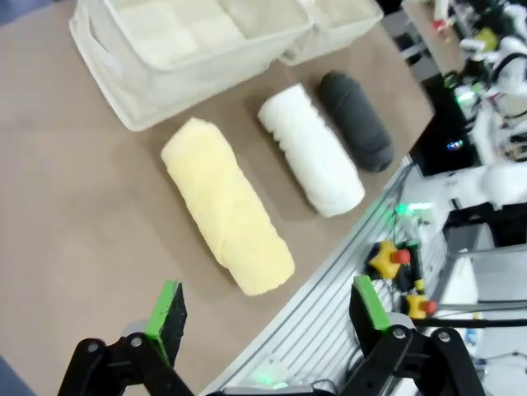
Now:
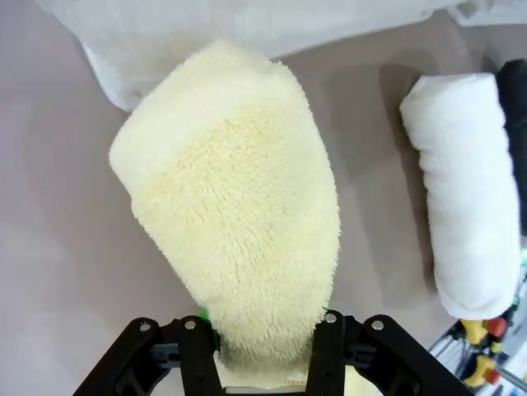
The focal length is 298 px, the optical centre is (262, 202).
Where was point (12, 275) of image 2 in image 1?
[71, 226]
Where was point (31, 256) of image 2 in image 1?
[85, 211]
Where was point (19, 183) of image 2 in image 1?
[77, 171]
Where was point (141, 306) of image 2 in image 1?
[151, 229]
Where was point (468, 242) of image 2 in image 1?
[311, 165]
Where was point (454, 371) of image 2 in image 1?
[391, 313]
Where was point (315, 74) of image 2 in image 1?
[213, 108]
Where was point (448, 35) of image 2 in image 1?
[281, 73]
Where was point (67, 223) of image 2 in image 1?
[108, 188]
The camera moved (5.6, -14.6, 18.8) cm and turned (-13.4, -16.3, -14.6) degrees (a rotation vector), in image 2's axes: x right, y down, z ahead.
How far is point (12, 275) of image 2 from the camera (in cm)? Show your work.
Match in image 1: (71, 226)
Lens distortion: too large to triangulate
Depth ≈ 15.5 cm
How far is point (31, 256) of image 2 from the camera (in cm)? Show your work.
Match in image 1: (85, 211)
Lens distortion: too large to triangulate
Depth ≈ 15.9 cm
